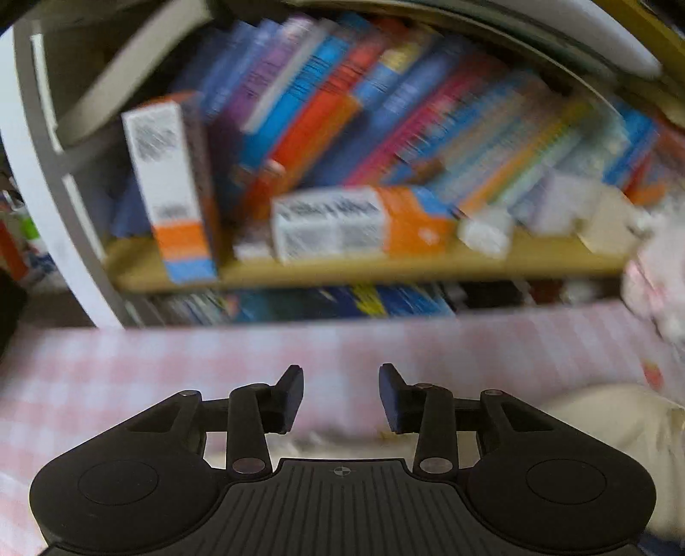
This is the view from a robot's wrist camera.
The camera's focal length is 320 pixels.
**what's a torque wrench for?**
Tightening bolts to a set torque

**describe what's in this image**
A black two-jaw gripper is in front of a pink and white checked cloth, with a blurry shelf of leaning colorful books and a couple of white and orange boxes behind it.

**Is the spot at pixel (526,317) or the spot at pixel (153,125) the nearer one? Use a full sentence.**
Between the spot at pixel (526,317) and the spot at pixel (153,125), the one closer to the camera is the spot at pixel (153,125).

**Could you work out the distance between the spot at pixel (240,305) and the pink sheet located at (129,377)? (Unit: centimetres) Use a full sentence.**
A straight line from the spot at pixel (240,305) to the pink sheet located at (129,377) would be 13.7 cm long.

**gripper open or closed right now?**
It's open, with a clear gap between the two fingers.

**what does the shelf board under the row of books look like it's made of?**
Wood or wood-look board

